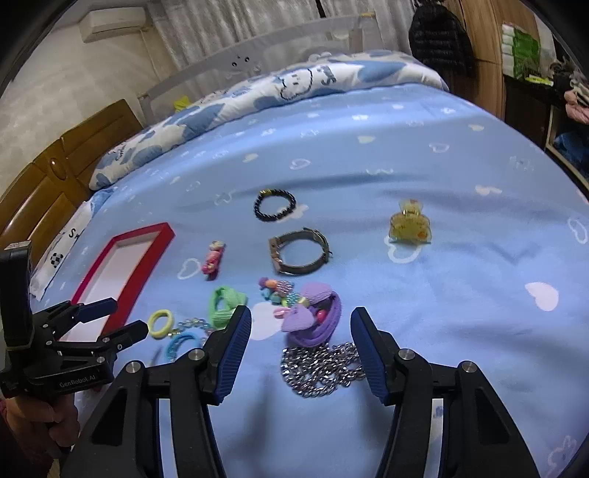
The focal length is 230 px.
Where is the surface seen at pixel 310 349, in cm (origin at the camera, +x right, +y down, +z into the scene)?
(0.8, 6.9, 15.1)

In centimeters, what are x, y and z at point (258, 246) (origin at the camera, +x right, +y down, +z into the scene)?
(-4.5, -0.7, 24.9)

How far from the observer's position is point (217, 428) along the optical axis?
0.120 meters

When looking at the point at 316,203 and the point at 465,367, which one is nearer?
the point at 465,367

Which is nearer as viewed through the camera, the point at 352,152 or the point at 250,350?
the point at 250,350

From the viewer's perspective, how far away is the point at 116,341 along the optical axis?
0.120 metres

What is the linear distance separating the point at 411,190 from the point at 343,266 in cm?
12.9

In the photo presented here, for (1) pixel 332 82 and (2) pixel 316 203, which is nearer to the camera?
(2) pixel 316 203

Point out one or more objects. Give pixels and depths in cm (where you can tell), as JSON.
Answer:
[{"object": "purple scrunchie", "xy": [317, 328], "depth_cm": 15.2}, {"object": "silver chain", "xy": [324, 368]}, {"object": "quilt", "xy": [302, 83], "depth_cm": 73.2}]

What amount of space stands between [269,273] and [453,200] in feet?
0.699

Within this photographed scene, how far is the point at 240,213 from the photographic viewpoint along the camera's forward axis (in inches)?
12.13

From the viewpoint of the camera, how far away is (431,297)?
14.6 centimetres

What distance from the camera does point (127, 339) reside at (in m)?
0.130

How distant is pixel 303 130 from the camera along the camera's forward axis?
1.582 feet

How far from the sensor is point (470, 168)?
22.8 centimetres

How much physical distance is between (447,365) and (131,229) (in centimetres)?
59.3

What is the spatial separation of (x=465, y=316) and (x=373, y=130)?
397 millimetres

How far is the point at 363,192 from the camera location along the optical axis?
25.9cm
